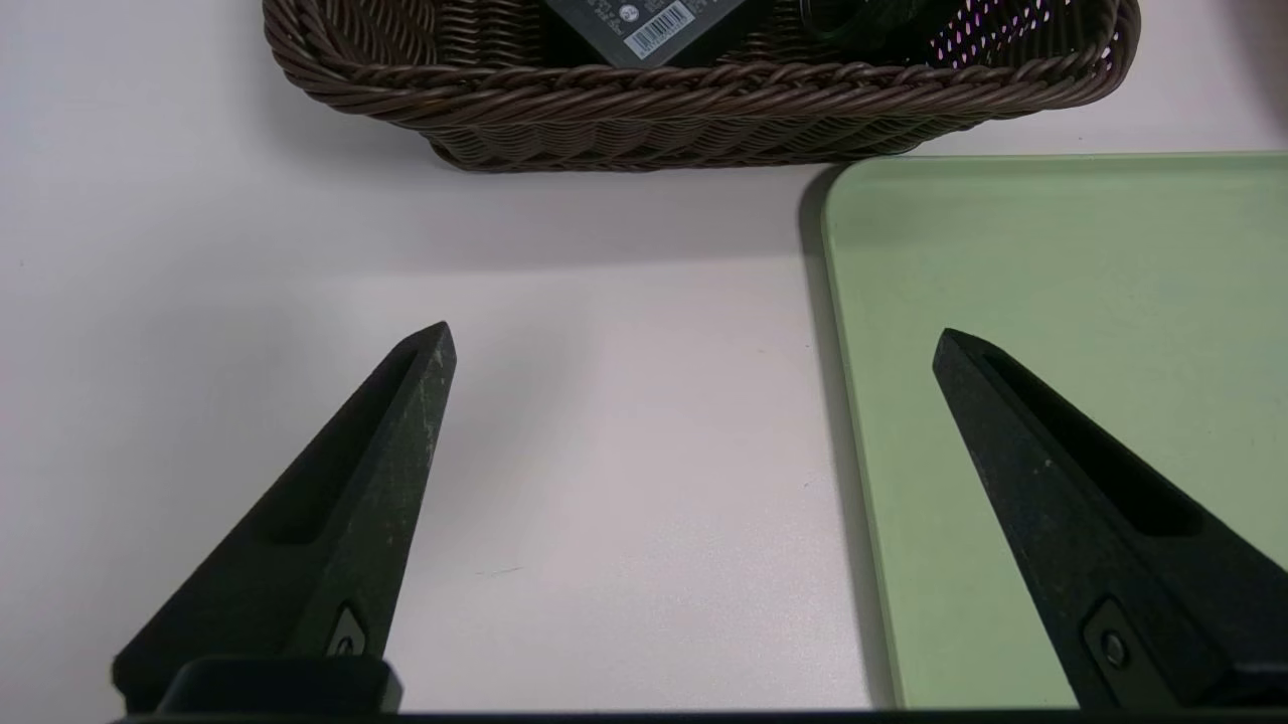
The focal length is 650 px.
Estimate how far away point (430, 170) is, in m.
0.299
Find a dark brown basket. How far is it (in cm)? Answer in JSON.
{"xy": [695, 112], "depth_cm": 20.9}
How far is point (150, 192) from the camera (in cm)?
28.3
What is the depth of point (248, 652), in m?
0.061
